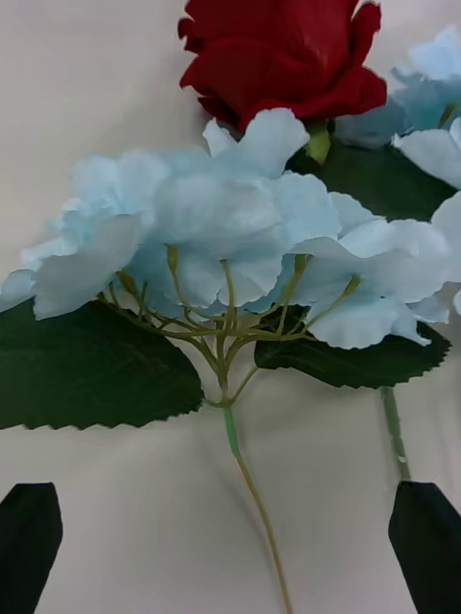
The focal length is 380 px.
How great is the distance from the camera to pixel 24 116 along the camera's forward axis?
174 mm

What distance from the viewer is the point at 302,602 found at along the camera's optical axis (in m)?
0.222

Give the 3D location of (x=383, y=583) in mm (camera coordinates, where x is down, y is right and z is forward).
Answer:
(174, 98, 234)

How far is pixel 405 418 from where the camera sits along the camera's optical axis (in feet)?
0.754

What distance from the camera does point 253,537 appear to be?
0.698 feet

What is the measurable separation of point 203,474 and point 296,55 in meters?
0.201

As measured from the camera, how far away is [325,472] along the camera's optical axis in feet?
0.722

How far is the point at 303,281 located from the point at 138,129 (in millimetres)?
115

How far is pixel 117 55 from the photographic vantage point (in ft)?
0.595

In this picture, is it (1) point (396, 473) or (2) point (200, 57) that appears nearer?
(2) point (200, 57)

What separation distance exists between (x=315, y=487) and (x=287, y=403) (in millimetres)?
55

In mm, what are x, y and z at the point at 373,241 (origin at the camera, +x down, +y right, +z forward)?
(-23, 50, 131)

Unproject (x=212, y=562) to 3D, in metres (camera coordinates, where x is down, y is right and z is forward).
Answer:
(0.143, -0.009, 0.208)

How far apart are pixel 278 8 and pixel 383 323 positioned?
123mm

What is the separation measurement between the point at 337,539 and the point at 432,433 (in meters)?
0.088

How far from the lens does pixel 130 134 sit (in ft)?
0.607

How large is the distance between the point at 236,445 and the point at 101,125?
0.180m

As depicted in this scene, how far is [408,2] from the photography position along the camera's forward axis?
0.213m

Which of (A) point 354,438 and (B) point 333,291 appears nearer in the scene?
(B) point 333,291

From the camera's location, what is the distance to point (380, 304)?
14.5 cm
